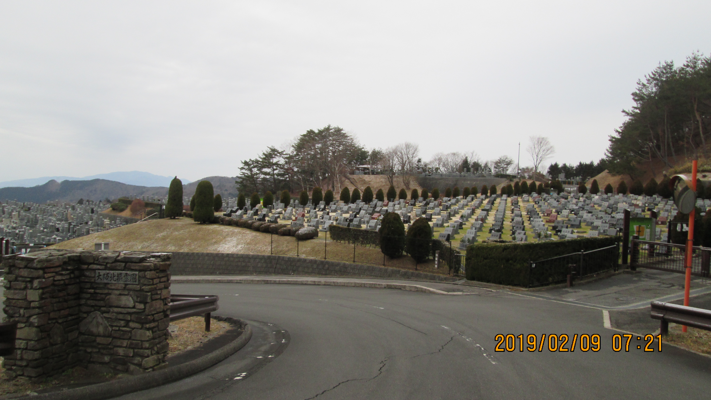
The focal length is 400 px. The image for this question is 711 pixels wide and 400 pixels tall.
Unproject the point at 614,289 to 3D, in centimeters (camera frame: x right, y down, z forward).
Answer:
(776, 269, 1202)

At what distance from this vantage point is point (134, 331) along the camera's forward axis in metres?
4.95

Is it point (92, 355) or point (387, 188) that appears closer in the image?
point (92, 355)

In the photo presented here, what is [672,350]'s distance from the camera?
6293 mm

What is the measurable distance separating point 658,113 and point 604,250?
52.9 meters

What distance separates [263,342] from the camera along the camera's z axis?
7.05 m

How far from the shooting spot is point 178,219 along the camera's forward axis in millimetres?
34781

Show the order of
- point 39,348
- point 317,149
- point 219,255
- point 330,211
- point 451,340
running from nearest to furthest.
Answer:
point 39,348, point 451,340, point 219,255, point 330,211, point 317,149

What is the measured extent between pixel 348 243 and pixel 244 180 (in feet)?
175

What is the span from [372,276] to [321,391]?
14.8m

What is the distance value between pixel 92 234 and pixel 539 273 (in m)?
33.4

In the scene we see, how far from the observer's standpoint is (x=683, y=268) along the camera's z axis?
13.5 m

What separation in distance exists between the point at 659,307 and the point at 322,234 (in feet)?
71.1

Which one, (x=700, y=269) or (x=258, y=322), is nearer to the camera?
(x=258, y=322)

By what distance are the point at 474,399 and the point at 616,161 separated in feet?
228

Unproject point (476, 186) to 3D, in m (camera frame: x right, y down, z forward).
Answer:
(19.41, -2.11, 64.25)

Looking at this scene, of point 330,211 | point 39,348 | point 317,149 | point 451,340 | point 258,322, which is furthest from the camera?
point 317,149

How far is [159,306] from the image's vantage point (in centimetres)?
507

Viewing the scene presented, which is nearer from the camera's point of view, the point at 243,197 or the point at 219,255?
the point at 219,255

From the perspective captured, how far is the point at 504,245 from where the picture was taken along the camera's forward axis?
14578 millimetres

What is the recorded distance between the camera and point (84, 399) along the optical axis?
445 centimetres

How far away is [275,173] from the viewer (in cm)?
7325

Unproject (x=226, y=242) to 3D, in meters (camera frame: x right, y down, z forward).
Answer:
(-8.70, 2.87, 27.02)
